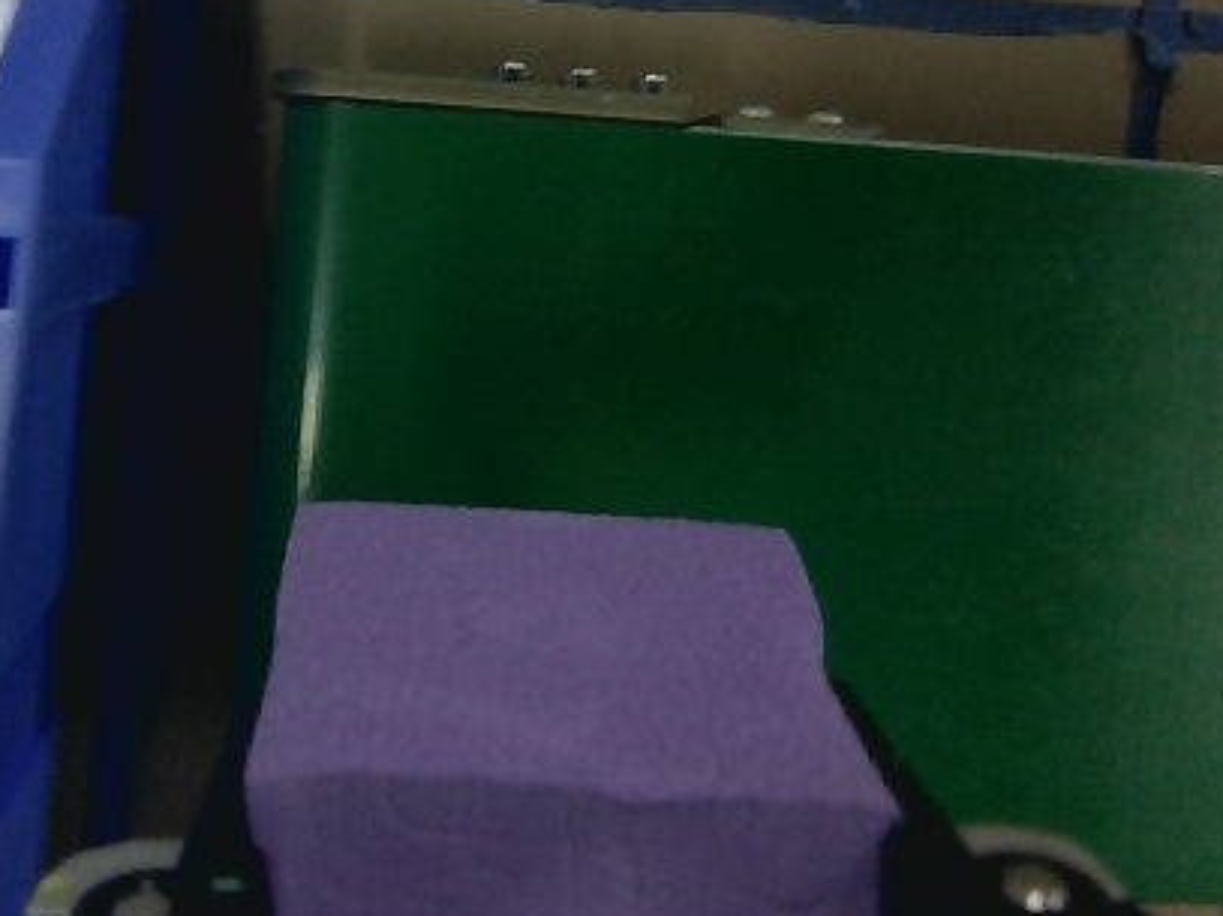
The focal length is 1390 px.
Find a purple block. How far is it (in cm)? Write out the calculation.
Position in the image: (500, 815)
Opposite edges: (256, 740), (857, 740)
Apparent size = 857 − 256 = 601 px
Actual size ≈ 5.7 cm
Depth = focal length × actual size / apparent size = 1390 × 5.7 / 601 = 13.2 cm
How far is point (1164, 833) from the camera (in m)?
0.30
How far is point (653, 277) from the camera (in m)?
0.29
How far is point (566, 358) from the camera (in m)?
0.29
